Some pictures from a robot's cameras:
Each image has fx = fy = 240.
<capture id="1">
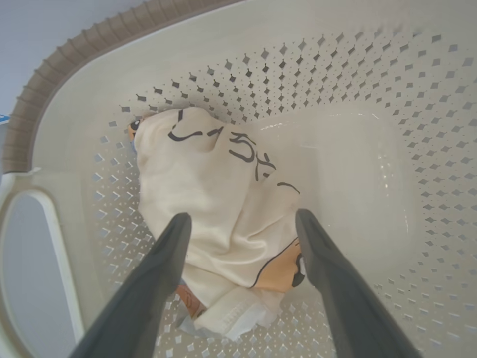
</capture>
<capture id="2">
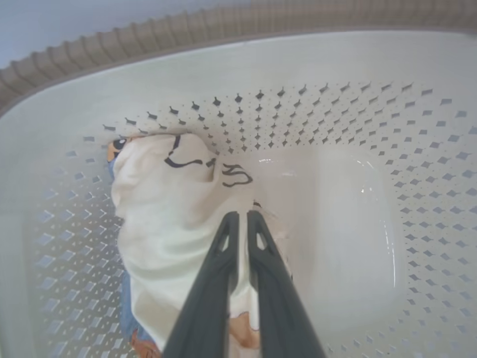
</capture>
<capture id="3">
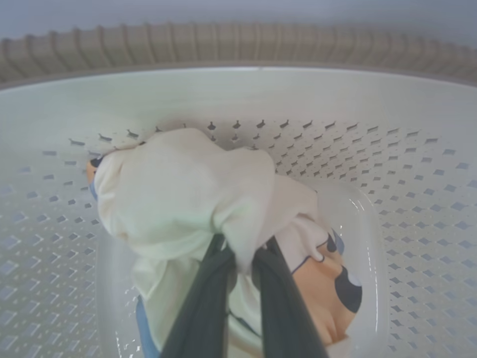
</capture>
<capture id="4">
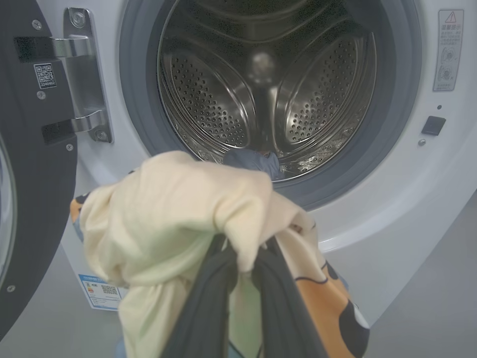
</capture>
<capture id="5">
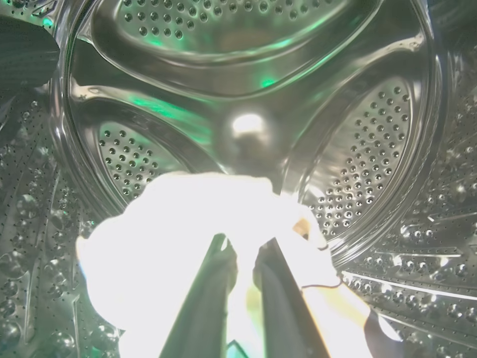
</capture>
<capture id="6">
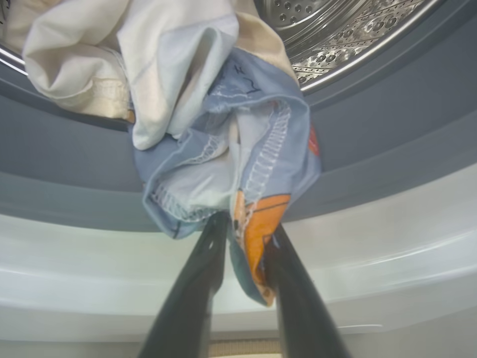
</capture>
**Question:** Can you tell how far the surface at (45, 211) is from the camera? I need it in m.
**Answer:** 0.090 meters.

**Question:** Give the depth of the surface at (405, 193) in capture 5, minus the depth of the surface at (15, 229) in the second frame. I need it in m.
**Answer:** 0.166 meters.

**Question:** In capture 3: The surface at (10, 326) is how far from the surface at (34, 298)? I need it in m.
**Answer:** 0.021 meters.

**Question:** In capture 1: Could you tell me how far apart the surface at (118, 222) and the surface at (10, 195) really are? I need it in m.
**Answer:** 0.075 meters.

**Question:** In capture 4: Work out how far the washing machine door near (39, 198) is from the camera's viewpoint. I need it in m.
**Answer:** 0.233 meters.

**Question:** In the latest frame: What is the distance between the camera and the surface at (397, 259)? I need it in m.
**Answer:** 0.125 meters.

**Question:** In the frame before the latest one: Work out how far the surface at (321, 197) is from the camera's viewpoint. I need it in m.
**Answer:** 0.361 meters.

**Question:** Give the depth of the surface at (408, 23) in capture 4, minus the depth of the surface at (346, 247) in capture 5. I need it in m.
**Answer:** -0.126 meters.

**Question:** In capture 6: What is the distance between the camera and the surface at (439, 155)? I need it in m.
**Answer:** 0.074 meters.

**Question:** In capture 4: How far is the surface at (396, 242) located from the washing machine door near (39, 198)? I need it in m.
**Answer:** 0.441 meters.

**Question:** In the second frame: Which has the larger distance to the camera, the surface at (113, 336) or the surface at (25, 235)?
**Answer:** The surface at (113, 336).

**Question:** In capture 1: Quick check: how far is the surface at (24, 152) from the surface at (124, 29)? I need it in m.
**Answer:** 0.097 meters.

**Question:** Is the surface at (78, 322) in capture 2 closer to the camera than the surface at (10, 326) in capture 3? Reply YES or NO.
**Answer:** NO.

